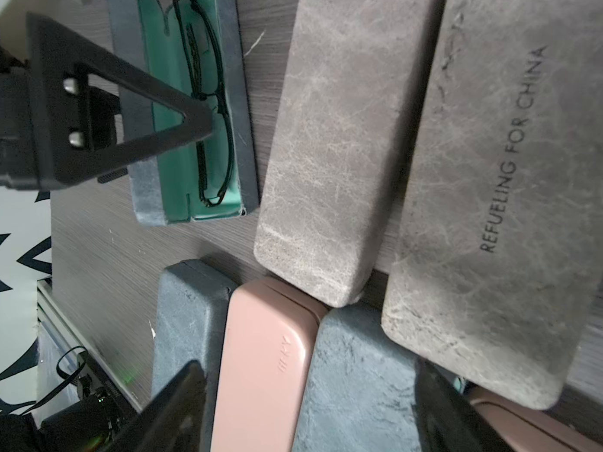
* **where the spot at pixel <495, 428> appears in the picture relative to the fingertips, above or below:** below
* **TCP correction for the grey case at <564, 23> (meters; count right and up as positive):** (0.076, 0.095)
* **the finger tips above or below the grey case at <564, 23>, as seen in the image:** below
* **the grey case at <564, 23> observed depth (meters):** 0.090
